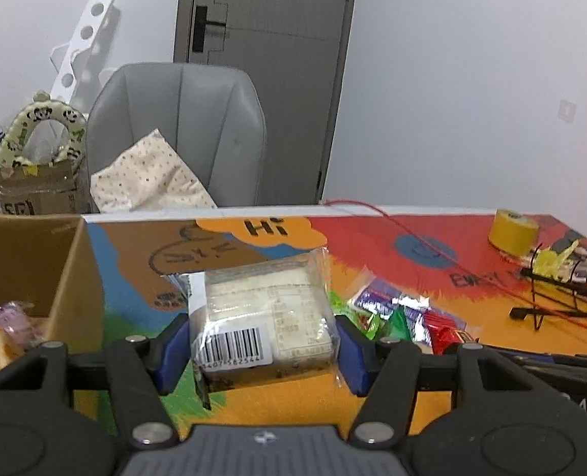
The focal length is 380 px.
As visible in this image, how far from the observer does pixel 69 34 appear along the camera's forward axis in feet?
4.452

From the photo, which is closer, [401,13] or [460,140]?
[460,140]

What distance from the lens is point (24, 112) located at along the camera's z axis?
1145mm

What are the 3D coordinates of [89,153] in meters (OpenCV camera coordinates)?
(-0.509, -0.214, 0.838)

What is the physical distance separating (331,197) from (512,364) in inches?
81.04

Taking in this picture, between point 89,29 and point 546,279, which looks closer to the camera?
point 546,279

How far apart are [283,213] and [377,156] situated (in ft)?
4.062

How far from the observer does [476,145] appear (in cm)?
109.5

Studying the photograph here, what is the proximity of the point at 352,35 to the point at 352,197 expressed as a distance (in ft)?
2.823

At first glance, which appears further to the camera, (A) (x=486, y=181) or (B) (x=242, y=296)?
(A) (x=486, y=181)

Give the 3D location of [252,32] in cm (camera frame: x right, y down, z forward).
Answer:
(-18.6, -100.6, 166.0)

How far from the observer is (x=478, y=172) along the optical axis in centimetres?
109.9

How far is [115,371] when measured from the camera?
0.080 metres

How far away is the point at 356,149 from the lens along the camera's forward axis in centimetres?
183.7

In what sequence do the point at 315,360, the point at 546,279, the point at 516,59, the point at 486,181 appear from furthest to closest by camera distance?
the point at 486,181 > the point at 516,59 > the point at 546,279 > the point at 315,360

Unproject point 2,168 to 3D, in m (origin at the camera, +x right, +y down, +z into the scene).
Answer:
(-1.218, -0.293, 1.232)

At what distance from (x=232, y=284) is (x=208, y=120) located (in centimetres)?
90.3

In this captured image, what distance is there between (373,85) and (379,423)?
5.820 ft

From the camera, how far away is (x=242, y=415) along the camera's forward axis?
24.5cm

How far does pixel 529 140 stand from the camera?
890 millimetres

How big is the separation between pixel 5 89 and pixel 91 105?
486mm

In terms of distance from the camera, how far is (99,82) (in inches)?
59.96

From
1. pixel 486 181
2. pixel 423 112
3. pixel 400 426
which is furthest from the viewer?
pixel 423 112
